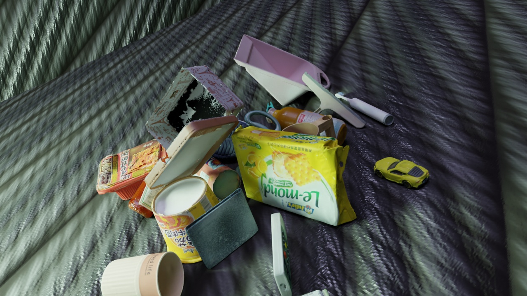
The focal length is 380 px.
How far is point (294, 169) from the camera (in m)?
0.664
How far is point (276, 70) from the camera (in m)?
1.035
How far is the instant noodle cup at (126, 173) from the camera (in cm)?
94.6
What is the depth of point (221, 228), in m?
0.652
